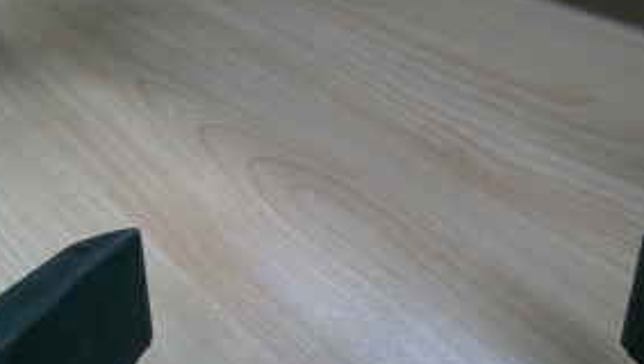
nearer to lens (the point at (x=342, y=326) / the point at (x=504, y=108)):
point at (x=342, y=326)
true distance the point at (x=585, y=237) to the point at (x=296, y=221) (cm):
10.7
estimated depth of the point at (x=585, y=237) (cm):
17.9
range to the point at (x=442, y=169) (cm):
20.4
the point at (x=296, y=221) depth (cm):
18.2
distance between the point at (x=342, y=326) and the point at (x=442, y=169) (cm):
8.5
depth at the point at (x=98, y=164) (cm):
20.2
the point at (x=633, y=14) distance from viewpoint (cm):
31.6
